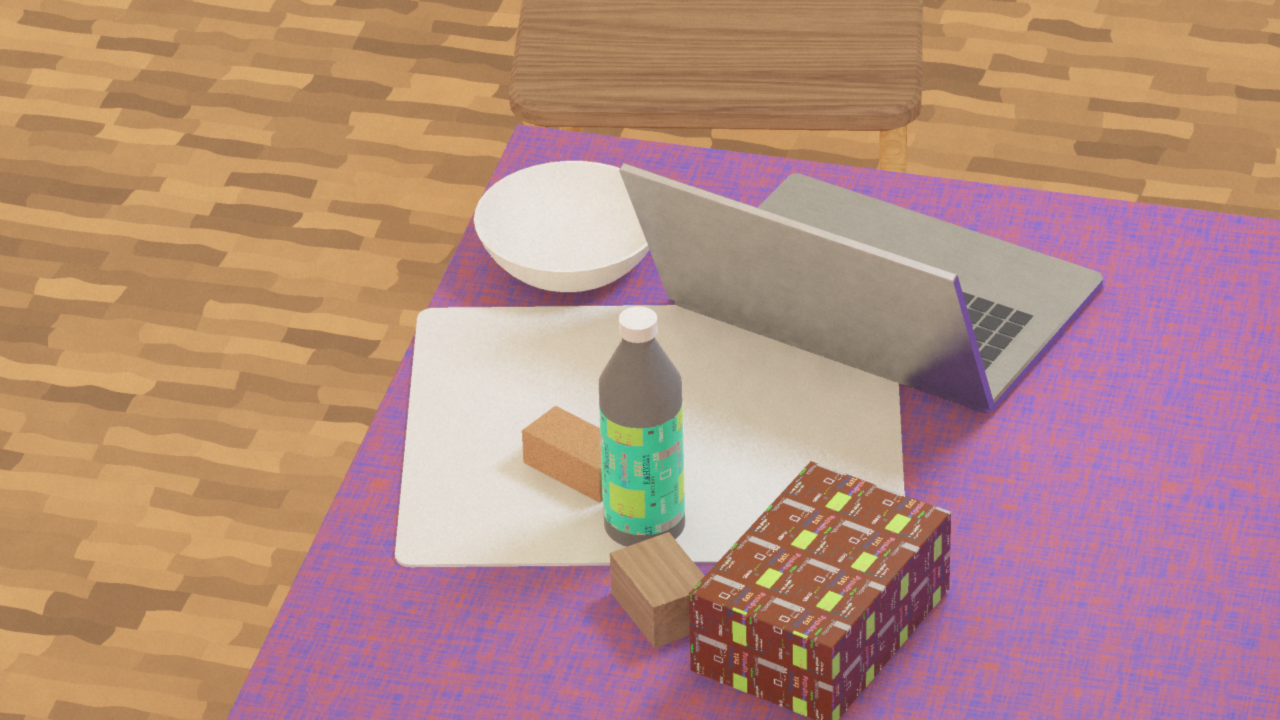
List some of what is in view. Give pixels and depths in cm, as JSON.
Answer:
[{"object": "block", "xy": [655, 587], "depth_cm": 337.3}, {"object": "bowl", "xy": [562, 226], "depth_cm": 381.9}]

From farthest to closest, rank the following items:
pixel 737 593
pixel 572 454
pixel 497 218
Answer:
pixel 497 218 → pixel 572 454 → pixel 737 593

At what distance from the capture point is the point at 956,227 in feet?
12.435

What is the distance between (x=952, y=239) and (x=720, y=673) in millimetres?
603

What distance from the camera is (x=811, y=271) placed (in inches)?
139.51

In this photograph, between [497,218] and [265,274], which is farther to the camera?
[265,274]

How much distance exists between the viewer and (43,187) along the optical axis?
5.241 m

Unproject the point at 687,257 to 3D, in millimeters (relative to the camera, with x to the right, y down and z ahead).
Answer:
(40, -87, 3640)

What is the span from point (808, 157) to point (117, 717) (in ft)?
4.086

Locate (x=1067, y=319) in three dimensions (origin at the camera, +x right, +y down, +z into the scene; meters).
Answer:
(0.368, -0.035, 3.683)

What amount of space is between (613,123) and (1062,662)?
1335 millimetres

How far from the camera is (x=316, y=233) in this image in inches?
202.78

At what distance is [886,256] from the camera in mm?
3460

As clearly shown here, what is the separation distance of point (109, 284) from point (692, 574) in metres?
1.842

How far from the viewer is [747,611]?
3283 millimetres

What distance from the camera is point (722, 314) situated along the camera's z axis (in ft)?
12.132

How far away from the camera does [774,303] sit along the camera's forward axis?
11.904 ft

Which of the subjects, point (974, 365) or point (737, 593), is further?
point (974, 365)
